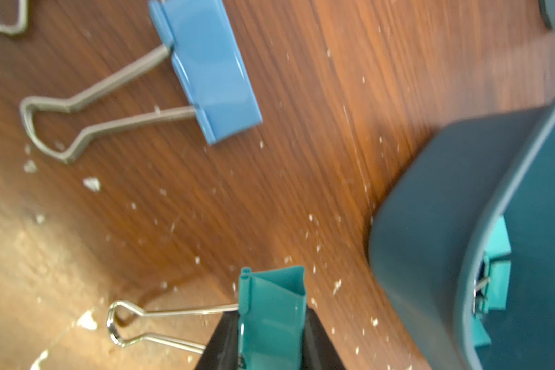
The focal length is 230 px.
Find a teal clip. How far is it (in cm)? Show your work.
Position in the image: (271, 291)
Opposite edges: (239, 318), (305, 318)
Size in pixels = 305 − 239 = 66 px
Real size ≈ 2.4 cm
Distance = focal length × real size ÷ size in pixels = 230 × 2.4 ÷ 66 = 8.4 cm
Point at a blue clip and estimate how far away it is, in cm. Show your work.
Position in the image: (189, 18)
Opposite edges: (176, 73), (237, 47)
Size in pixels = √((237 − 176)² + (73 − 47)²) = 66 px
Real size ≈ 2.6 cm
Distance = focal length × real size ÷ size in pixels = 230 × 2.6 ÷ 66 = 9.1 cm
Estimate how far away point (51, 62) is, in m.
0.078
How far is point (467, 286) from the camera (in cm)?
9.8
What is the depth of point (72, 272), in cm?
8.8
